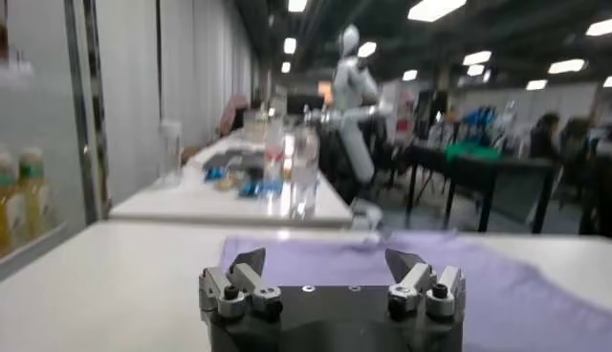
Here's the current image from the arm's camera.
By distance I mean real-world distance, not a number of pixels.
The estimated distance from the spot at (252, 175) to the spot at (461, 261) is 55.5 cm.
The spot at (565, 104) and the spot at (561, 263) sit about 466.3 cm from each other.
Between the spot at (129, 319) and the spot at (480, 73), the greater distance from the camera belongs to the spot at (480, 73).
